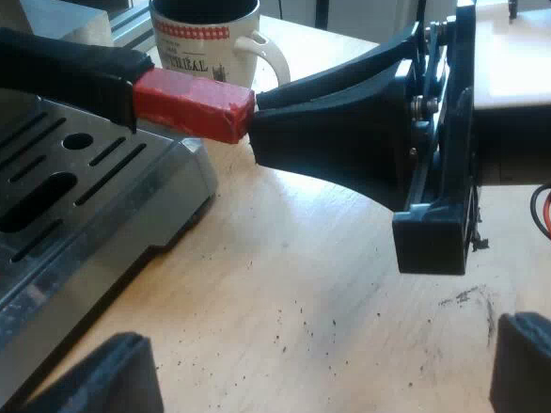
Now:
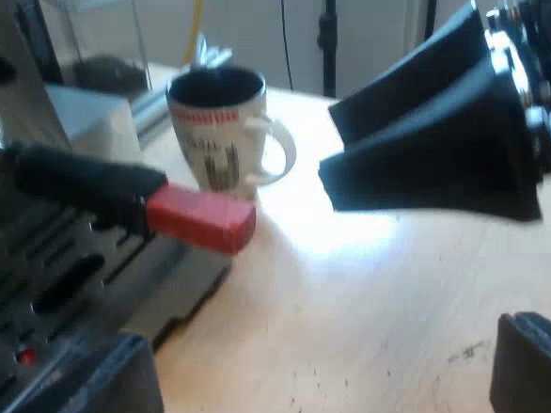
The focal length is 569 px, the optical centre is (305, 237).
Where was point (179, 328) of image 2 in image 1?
[158, 257]
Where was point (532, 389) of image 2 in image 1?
on the gripper
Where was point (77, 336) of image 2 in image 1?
[47, 256]
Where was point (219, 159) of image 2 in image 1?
hidden
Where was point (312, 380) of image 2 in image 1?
[298, 318]
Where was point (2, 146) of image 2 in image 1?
out of view
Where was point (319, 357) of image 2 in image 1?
[306, 295]
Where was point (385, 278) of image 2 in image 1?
[377, 218]
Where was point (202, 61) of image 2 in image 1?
out of view
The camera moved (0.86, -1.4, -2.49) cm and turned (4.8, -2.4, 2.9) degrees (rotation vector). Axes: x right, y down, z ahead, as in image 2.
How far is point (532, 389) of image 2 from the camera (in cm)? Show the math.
Same point in image 1: it moves with the camera, so can't triangulate
Depth by eye ≈ 10.1 cm
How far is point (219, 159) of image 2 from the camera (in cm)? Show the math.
Same point in image 1: hidden, so can't triangulate
Depth by eye ≈ 47.0 cm
